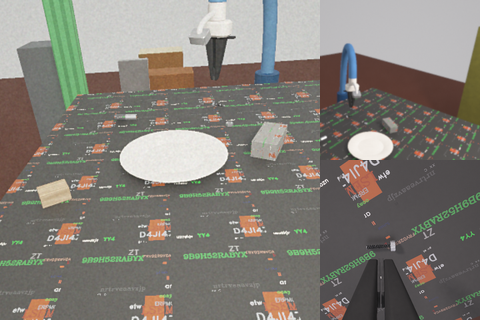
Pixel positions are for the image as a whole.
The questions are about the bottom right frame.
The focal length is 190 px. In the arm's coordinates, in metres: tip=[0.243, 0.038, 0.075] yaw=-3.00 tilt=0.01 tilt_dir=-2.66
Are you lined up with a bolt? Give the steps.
Bolt: at (383, 246)
Spot straight below the gripper: (379, 218)
Gap right in the picture ≈ 0.006 m
Gap up in the picture ≈ -0.036 m
Picture right, in the arm's axes = (cos(yaw), sin(yaw)) = (cos(-3.00), sin(-3.00)) = (-0.990, -0.141)
Picture up, in the arm's axes = (-sin(yaw), cos(yaw)) = (0.141, -0.990)
Move = gap right × picture right + gap up × picture up = 0.006 × (-0.990, -0.141) + (-0.036) × (0.141, -0.990) = (-0.011, 0.035) m
Goal = tip + move = (0.243, 0.038) + (-0.011, 0.035) = (0.232, 0.073) m
Distance to move = √((-0.011)² + 0.035²) = 0.037 m
Lined up (within 0.02 m)? 0.037 ≥ 0.02, so no
